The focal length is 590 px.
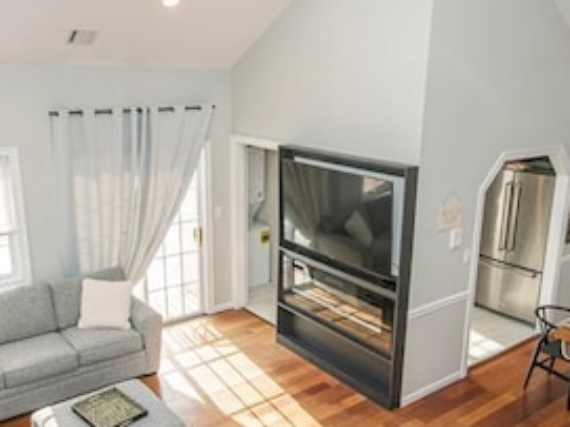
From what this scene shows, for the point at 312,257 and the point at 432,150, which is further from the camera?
the point at 312,257

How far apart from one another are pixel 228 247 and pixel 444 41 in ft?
11.7

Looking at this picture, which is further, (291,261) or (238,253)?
(238,253)

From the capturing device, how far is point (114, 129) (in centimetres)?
571

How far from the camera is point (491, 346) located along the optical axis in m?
6.20

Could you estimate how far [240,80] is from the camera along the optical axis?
6.39m

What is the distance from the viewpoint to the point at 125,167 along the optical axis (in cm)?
583

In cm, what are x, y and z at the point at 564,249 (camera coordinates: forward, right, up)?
(628, 303, -39)

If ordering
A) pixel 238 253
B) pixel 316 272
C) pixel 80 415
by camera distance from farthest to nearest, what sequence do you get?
1. pixel 238 253
2. pixel 316 272
3. pixel 80 415

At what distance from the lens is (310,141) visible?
5513mm

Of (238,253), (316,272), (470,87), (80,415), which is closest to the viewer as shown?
(80,415)

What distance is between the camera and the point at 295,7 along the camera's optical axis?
17.9 ft

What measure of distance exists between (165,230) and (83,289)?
109cm

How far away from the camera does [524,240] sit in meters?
6.52

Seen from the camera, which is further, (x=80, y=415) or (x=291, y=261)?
(x=291, y=261)

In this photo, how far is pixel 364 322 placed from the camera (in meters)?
5.21

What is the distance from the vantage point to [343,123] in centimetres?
514

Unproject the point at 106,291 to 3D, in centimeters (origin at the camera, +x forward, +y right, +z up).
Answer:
(537, -163, -72)

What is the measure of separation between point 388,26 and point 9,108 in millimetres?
3330

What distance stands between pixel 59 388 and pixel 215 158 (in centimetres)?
289

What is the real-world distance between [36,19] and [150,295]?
3.11 meters

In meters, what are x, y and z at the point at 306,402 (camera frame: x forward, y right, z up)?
(5.08, 0.19, -1.67)

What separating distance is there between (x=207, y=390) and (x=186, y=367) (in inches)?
18.8
